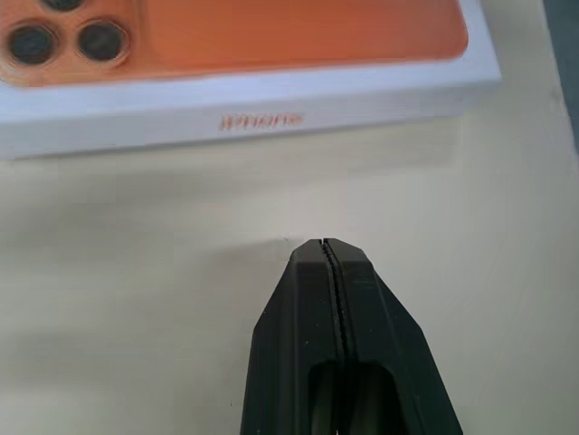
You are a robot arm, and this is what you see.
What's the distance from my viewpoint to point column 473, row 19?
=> 11.8 centimetres
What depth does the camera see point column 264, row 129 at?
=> 11.8 centimetres
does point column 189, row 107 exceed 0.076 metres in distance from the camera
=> yep
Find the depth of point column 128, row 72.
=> 9.6 centimetres
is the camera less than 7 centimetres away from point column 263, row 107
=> nope
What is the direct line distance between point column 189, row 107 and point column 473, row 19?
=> 9.8 centimetres
